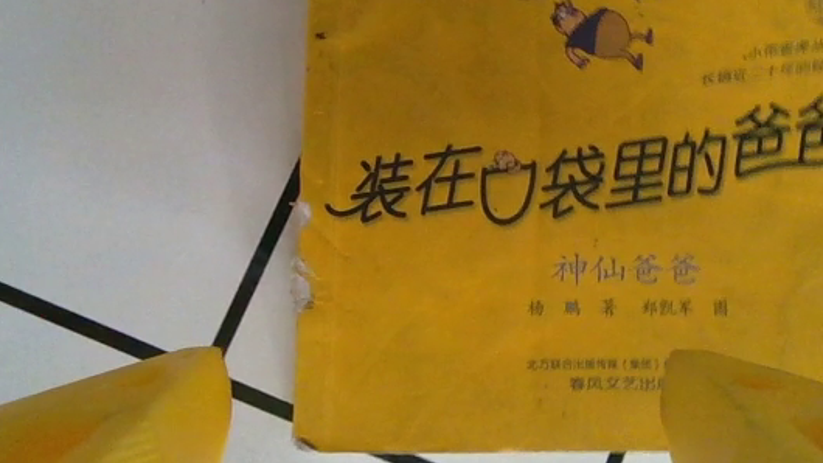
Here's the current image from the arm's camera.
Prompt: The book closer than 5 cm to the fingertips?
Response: No.

